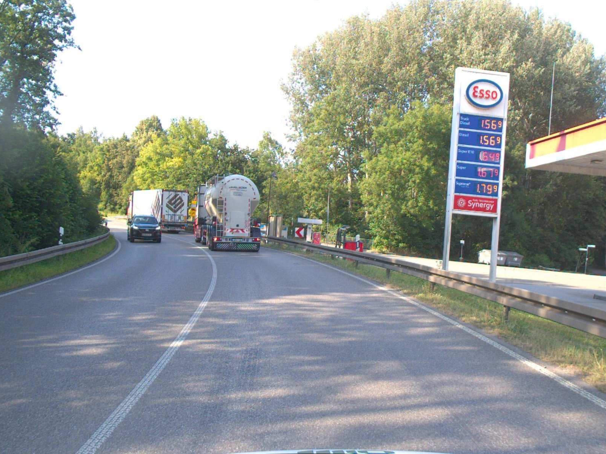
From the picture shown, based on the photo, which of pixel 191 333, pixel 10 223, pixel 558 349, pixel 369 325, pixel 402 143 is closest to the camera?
pixel 558 349

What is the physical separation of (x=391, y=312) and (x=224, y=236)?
20.7m

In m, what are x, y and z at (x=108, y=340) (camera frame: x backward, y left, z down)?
(-7.98, 2.52, 1.41)

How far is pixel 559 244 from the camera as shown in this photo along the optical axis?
7734 cm

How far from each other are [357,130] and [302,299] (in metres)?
60.4

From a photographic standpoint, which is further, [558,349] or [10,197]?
[10,197]

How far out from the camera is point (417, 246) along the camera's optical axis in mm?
62824

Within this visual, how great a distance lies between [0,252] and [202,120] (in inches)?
2534

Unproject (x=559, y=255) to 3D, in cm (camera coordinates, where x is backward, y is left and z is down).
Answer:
(-7847, -3311, 354)

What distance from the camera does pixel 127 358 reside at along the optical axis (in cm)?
689

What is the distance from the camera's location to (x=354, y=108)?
233 feet

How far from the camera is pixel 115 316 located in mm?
10194

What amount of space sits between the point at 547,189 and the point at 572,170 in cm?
5232

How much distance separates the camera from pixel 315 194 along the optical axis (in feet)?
225

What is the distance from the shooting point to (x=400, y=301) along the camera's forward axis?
1246 centimetres

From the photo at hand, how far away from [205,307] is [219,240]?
19.5 meters

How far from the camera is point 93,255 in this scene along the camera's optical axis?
2358 cm

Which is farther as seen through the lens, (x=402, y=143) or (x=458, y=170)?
(x=402, y=143)

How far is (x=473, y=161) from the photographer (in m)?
19.7

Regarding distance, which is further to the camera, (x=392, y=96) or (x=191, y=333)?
(x=392, y=96)

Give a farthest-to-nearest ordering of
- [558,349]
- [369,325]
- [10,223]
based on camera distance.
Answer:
[10,223] > [369,325] > [558,349]

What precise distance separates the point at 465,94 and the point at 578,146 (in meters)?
4.09

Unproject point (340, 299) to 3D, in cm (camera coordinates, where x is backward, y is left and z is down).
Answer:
(-1271, -78, 143)
